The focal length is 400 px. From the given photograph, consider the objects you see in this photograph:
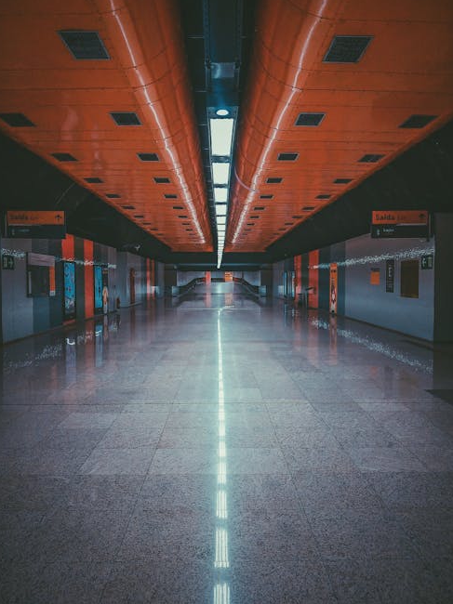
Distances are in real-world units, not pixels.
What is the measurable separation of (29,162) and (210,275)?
66.4m

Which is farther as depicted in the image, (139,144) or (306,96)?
(139,144)

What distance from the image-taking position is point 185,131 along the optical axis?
615 centimetres

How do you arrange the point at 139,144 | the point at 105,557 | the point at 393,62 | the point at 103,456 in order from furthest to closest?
1. the point at 139,144
2. the point at 393,62
3. the point at 103,456
4. the point at 105,557

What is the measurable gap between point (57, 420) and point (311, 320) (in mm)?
13492

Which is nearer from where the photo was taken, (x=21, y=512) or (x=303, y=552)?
(x=303, y=552)

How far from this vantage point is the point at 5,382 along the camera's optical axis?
20.8 ft

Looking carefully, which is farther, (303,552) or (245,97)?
(245,97)

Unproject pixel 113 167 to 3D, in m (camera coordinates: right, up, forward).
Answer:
(-2.43, 2.88, 8.70)

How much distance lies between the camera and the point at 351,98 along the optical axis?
5199mm

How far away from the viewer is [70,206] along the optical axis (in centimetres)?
1136

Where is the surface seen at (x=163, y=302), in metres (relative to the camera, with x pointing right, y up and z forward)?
(-4.78, -0.04, 30.65)

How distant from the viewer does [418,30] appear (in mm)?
3747

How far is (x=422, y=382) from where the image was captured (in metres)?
6.20

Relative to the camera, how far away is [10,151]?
23.9 feet

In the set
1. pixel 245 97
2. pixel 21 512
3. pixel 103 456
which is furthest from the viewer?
pixel 245 97

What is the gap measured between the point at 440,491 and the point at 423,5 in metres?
3.89

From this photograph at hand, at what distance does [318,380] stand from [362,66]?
4.26 m

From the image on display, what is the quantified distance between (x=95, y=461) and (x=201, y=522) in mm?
1334

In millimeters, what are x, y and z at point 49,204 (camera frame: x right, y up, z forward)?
(-4484, 2466, 10299)

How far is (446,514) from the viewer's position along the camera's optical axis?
8.77ft

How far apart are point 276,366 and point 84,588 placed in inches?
222

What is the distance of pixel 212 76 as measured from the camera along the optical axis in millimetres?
5003
